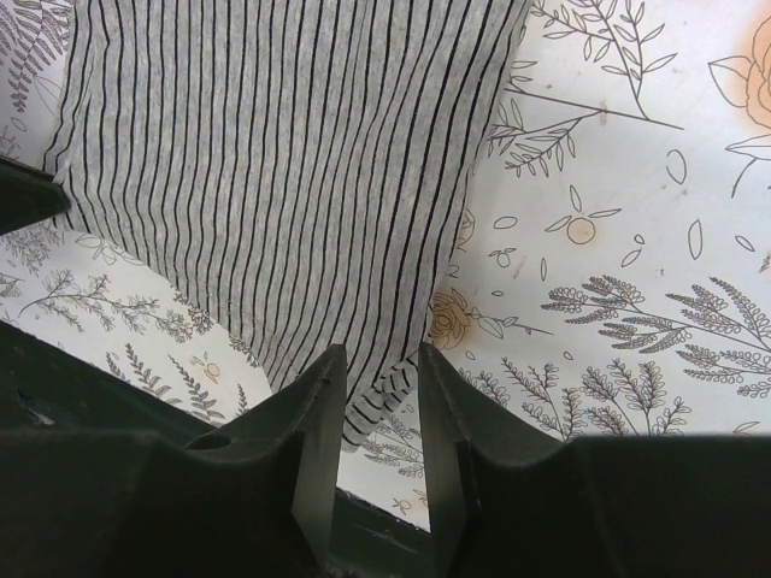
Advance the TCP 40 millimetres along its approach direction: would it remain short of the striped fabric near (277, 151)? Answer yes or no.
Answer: Yes.
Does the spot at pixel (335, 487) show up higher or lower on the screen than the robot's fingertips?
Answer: Lower.
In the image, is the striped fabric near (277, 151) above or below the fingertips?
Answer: Above.
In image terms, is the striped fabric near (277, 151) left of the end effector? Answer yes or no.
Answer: Yes.
